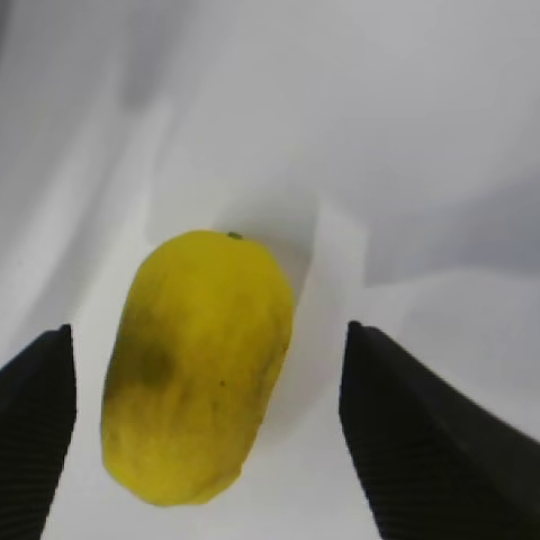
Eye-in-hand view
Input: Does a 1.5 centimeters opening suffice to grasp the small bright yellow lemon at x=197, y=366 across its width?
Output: no
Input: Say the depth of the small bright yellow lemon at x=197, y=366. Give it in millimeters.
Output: Its depth is about 112 millimeters.
